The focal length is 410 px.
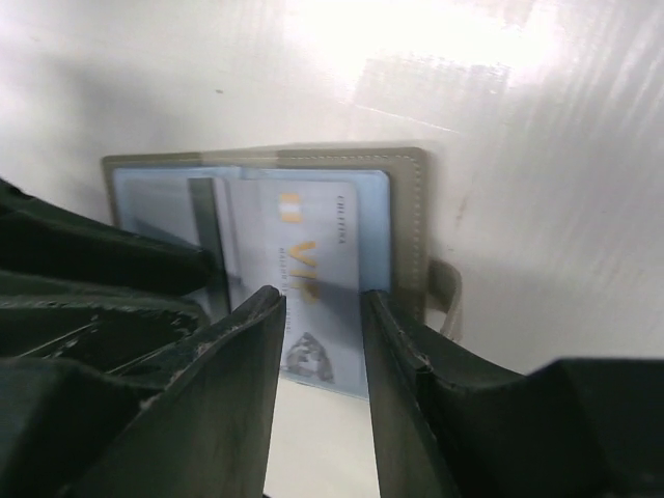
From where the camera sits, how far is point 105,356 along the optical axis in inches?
5.82

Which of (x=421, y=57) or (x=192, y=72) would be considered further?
(x=192, y=72)

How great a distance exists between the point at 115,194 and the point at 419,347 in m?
0.183

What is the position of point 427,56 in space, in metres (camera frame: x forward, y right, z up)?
(0.137, 0.033, 0.064)

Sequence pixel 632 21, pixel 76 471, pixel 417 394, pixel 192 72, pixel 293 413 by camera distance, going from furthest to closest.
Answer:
pixel 293 413, pixel 192 72, pixel 632 21, pixel 417 394, pixel 76 471

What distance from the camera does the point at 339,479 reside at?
208 mm

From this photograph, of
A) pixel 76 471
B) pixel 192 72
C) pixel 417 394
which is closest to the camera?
pixel 76 471

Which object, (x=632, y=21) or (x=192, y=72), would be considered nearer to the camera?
(x=632, y=21)

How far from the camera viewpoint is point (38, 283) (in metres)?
0.130

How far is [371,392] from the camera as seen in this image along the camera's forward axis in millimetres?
127

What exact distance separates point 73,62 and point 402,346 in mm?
207

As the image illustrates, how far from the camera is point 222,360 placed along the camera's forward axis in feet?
0.259

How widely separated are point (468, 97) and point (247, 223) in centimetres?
9.7

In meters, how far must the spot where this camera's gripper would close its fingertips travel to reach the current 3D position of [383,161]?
0.055

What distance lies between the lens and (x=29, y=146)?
0.223 m

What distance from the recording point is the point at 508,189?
0.455ft

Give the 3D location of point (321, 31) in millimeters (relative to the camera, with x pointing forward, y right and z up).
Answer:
(147, -3, 78)

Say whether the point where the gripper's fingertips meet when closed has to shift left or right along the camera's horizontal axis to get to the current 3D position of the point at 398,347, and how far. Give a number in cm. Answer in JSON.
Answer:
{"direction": "right", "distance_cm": 1.7}

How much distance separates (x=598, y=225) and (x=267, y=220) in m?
0.118

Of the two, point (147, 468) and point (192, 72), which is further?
point (192, 72)

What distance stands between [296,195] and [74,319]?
89mm

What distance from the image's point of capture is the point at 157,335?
151 mm

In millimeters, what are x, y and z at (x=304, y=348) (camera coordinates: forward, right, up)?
(178, -11, -45)

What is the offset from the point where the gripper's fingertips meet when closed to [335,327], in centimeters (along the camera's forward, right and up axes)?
(1.8, 0.5, -1.5)

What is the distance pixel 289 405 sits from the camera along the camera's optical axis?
0.206m

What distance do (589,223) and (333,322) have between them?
0.099 m

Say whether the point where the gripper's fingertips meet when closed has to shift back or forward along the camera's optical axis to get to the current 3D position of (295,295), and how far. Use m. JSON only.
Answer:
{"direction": "forward", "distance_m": 0.022}
